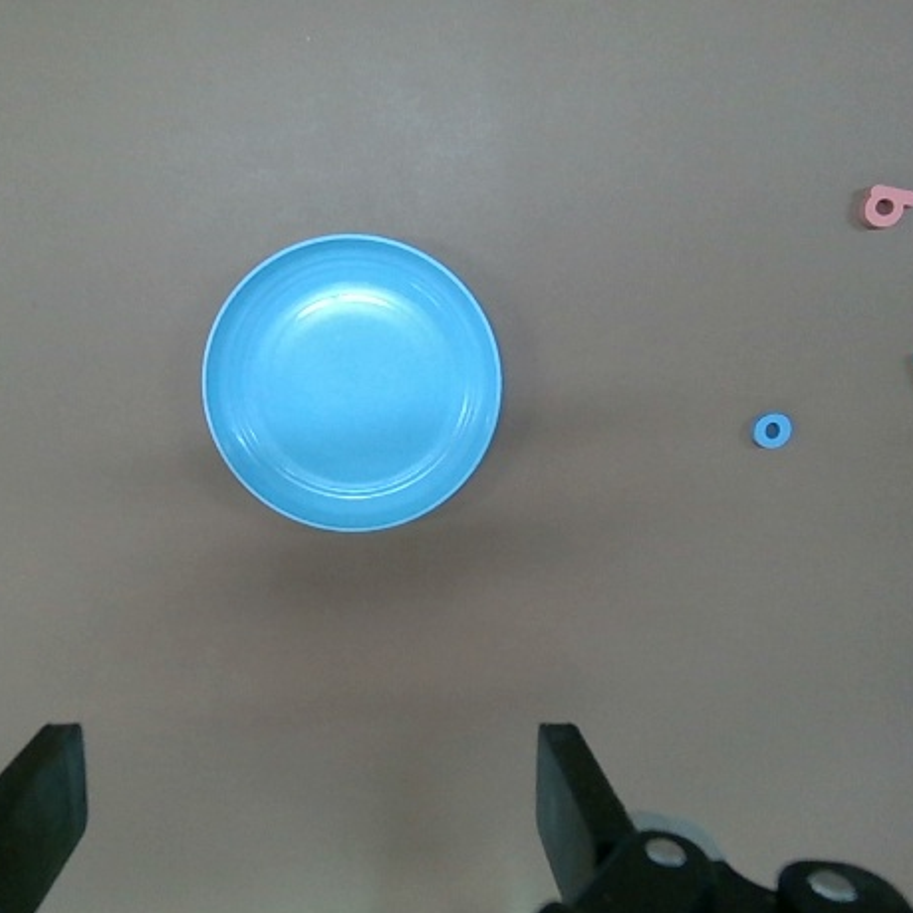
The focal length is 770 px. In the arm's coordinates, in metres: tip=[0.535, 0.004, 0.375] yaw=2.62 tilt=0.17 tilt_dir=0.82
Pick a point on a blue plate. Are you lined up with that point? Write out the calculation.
Blue plate: pixel (352, 362)
Where the gripper would land: (367, 402)
Gap right in the image ~ -0.010 m
Gap up in the image ~ 0.028 m
Image right, in the arm's axes = (cos(yaw), sin(yaw)) = (cos(2.62), sin(2.62)) = (-0.867, 0.498)
Image up, in the arm's axes = (-sin(yaw), cos(yaw)) = (-0.498, -0.867)
Move = gap right * image right + gap up * image up = -0.010 * (-0.867, 0.498) + 0.028 * (-0.498, -0.867) = (-0.005, -0.029) m
Goal = tip + move = (0.535, 0.004) + (-0.005, -0.029) = (0.530, -0.025) m
Length of the move = sqrt((-0.005)**2 + (-0.029)**2) = 0.029 m
Lined up (within 0.02 m)? 0.029 >= 0.02, so no
